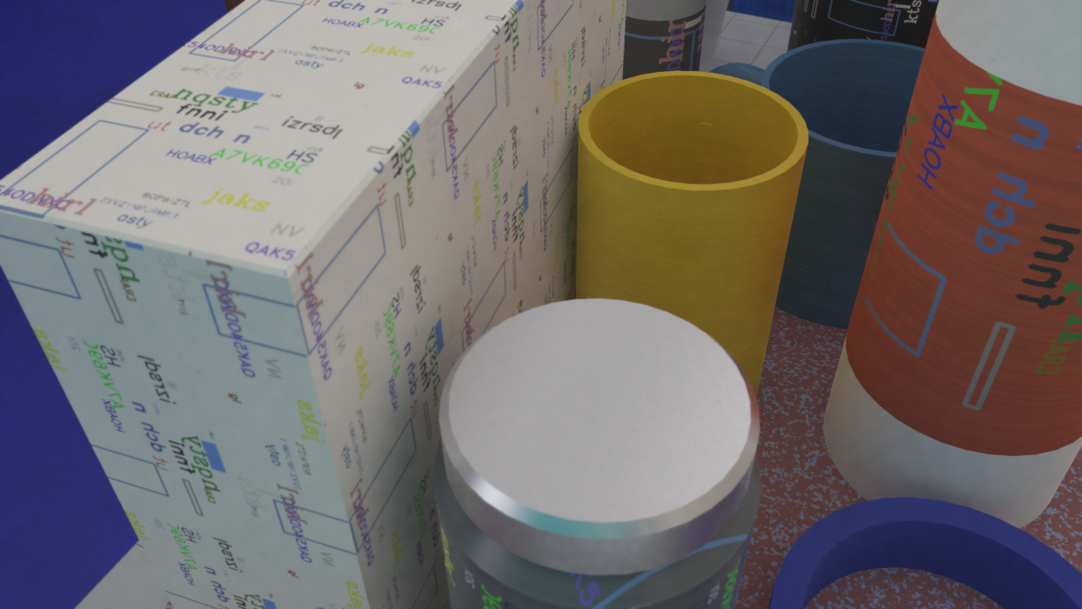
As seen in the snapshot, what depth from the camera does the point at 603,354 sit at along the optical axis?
0.631 feet

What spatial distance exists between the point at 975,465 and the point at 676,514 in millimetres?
152

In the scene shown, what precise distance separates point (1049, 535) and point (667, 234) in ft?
0.517

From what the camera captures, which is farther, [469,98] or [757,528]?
[757,528]

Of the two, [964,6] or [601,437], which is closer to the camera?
[601,437]

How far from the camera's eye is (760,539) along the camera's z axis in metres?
0.298

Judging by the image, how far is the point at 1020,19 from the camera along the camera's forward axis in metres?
0.201

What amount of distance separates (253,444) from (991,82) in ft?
0.580

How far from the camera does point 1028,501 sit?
0.288m

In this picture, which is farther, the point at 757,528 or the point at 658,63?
the point at 658,63

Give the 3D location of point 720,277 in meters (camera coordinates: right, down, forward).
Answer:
(0.052, -0.008, 0.276)

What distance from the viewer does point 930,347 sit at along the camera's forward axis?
25.9cm

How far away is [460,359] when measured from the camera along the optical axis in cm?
19.3

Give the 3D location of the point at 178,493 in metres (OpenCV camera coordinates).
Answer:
(-0.078, 0.040, 0.203)

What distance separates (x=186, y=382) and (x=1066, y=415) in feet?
0.747

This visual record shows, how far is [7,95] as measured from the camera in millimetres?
1752

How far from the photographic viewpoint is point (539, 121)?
0.821 ft
